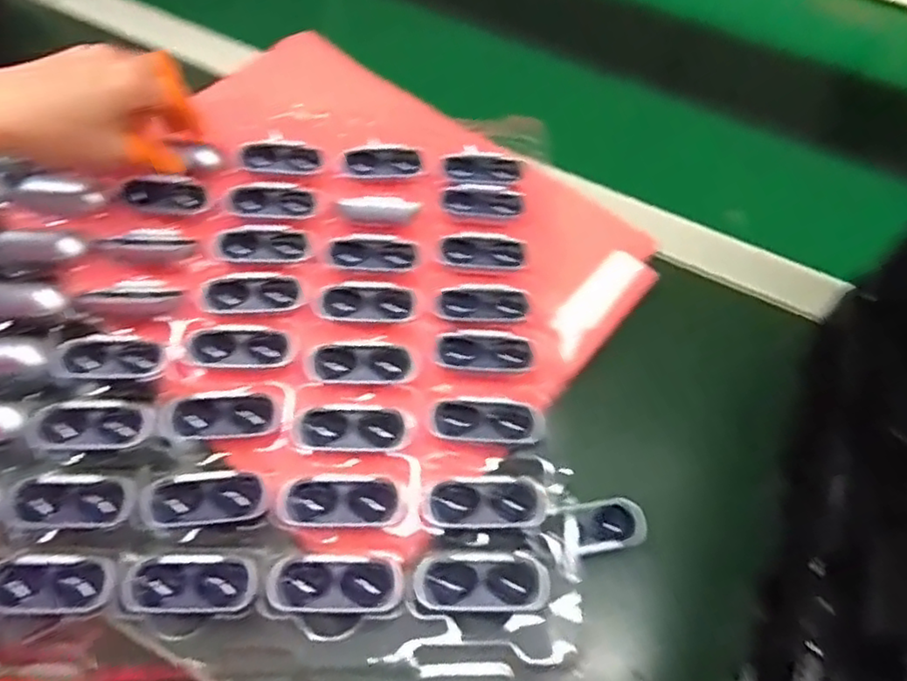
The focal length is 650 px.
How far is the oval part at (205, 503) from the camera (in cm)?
33.0
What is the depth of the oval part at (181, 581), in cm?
31.2
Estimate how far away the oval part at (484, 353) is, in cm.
37.7
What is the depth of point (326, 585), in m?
0.307
